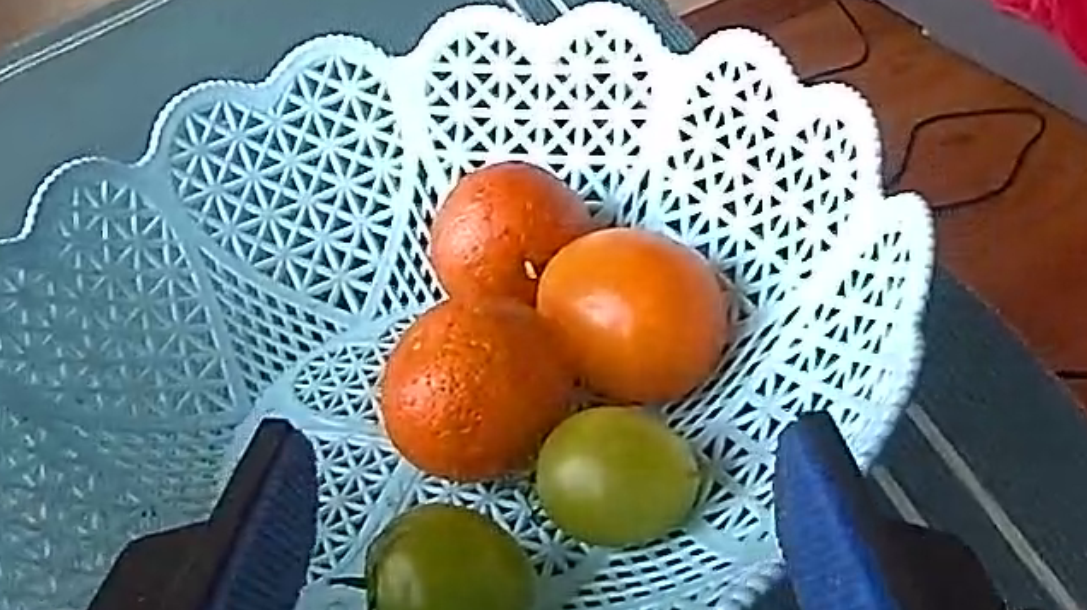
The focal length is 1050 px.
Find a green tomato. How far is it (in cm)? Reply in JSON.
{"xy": [617, 479], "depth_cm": 18.2}
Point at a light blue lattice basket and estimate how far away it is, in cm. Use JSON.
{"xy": [209, 286], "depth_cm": 26.7}
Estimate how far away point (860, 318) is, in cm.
18.7
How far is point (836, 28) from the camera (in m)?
1.731
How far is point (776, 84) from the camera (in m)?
0.232
